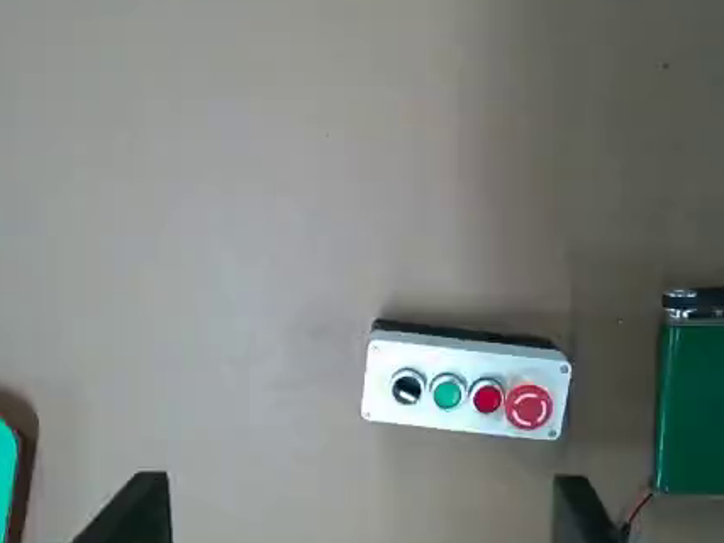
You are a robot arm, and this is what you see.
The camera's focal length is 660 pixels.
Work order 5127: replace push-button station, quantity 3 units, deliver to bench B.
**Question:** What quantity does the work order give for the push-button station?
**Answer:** The work order gives a quantity of 3 units.

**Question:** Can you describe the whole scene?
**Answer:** A control box with a black knob, a green button and two red buttons sits on a plain, greyish-beige surface. A dark green object with a black and silver top is partly in view at the right edge, and part of a bright teal-green object shows at the lower left. Two dark gripper tips reach in from the bottom.

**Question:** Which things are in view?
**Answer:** A push-button control box, a dark green object with a black and silver top, part of a teal-green object, a thin red wire and two dark gripper tips.

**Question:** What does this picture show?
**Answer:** It shows a view from a gripper over a plain surface, with a white-faced push-button box and parts of two green objects at the sides.

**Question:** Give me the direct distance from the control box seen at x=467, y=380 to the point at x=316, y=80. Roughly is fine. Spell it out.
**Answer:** Twenty-nine centimetres

